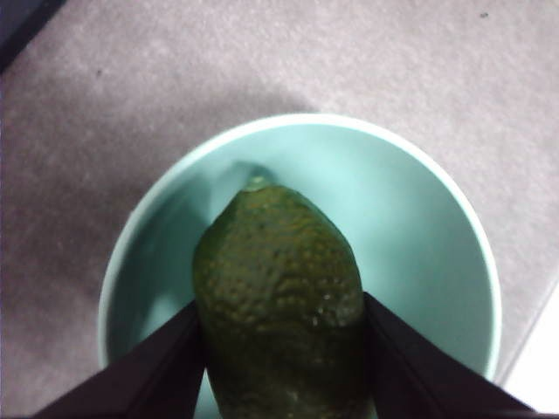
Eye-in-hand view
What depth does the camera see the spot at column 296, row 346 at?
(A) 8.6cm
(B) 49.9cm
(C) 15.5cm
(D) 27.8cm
(A) 8.6cm
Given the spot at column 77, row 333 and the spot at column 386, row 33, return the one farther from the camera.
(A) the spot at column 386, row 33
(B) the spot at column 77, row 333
(A) the spot at column 386, row 33
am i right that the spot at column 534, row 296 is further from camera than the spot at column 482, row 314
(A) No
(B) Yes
(B) Yes
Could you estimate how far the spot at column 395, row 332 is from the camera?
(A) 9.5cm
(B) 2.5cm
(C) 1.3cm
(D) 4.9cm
(A) 9.5cm
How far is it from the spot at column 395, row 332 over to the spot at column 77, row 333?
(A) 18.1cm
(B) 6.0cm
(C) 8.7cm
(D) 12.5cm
(D) 12.5cm
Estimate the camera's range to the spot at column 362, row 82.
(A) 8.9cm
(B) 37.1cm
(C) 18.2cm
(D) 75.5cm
(C) 18.2cm
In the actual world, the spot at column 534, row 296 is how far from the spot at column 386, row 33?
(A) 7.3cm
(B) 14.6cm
(B) 14.6cm
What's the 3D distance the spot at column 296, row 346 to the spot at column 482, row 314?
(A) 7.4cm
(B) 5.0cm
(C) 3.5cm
(A) 7.4cm
